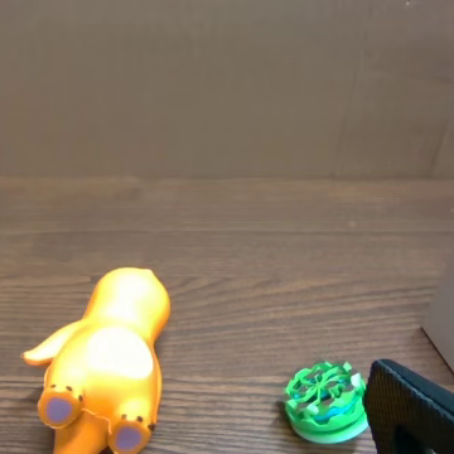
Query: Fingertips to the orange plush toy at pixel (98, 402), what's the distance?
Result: 0.132 metres
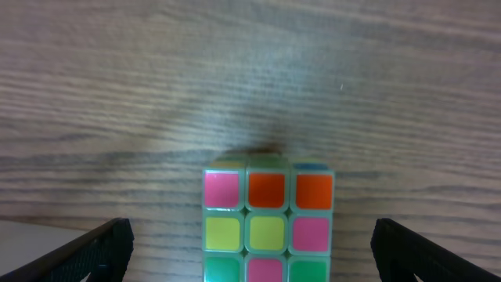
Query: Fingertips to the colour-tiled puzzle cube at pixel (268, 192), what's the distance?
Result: 0.019 metres
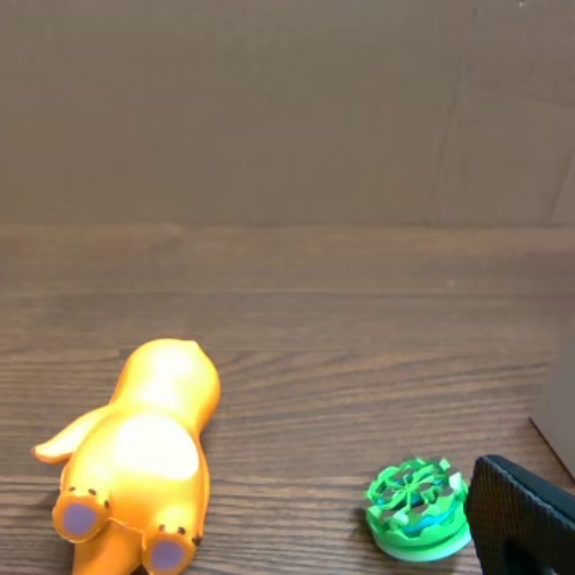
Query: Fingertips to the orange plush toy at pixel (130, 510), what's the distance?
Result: 0.132 metres
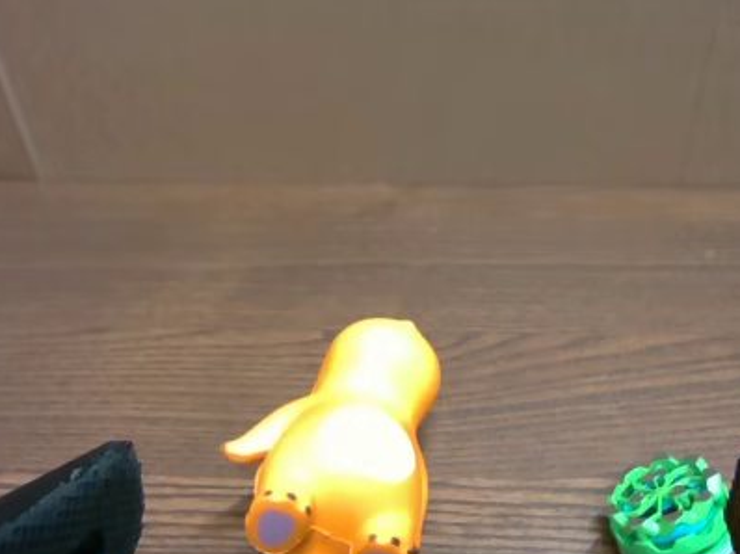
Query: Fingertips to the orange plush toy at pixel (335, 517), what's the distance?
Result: 0.132 metres
